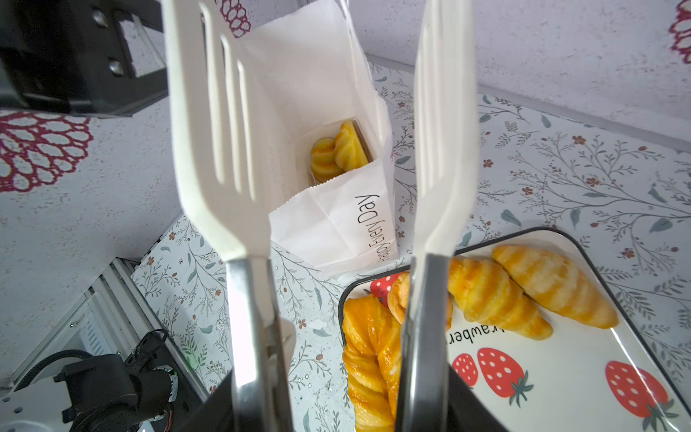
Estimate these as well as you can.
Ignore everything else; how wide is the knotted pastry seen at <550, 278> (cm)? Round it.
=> Probably around 6 cm.
